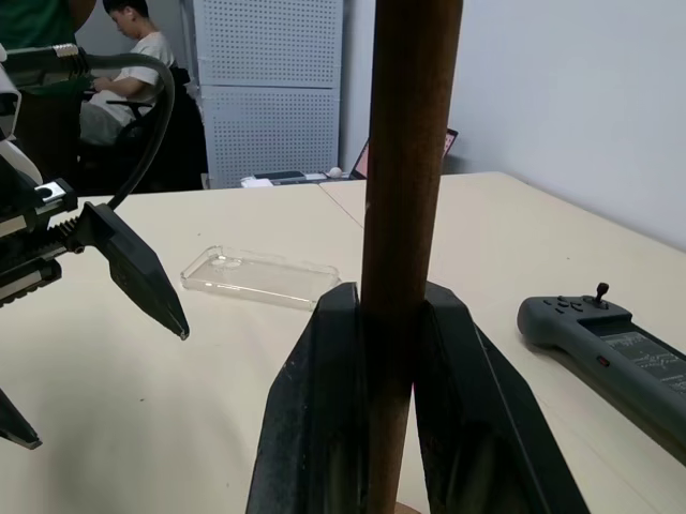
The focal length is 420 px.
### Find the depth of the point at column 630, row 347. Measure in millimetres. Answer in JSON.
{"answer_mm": 312}

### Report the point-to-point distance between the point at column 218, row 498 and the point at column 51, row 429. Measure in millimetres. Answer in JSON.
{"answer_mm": 116}

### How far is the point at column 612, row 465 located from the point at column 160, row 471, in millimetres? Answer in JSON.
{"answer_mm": 267}

